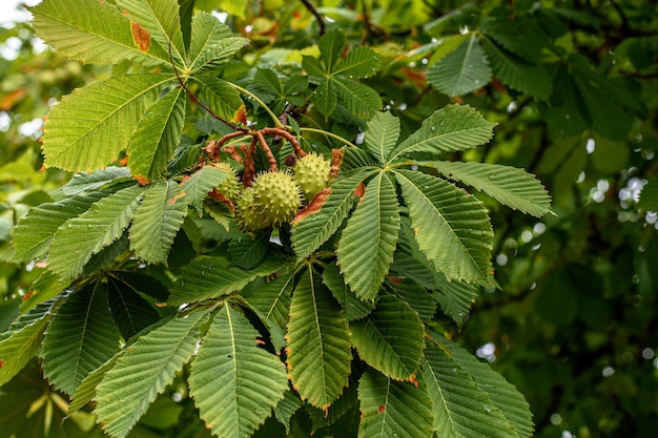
Prompt: Tell me how far into the scene the leaf @ (317,342) sits, measured from the camera. Answer in cm.
Response: 82.3cm

Prompt: Tell me how far into the scene the spiky green seed pod @ (278,195) sits, measured from the camera. Answer in cm.
Response: 88.5cm

Prompt: Tell me how far into the scene the cluster of spiky seed pod @ (281,193) sits, measured from the camera. Answer in cm.
Response: 88.6cm

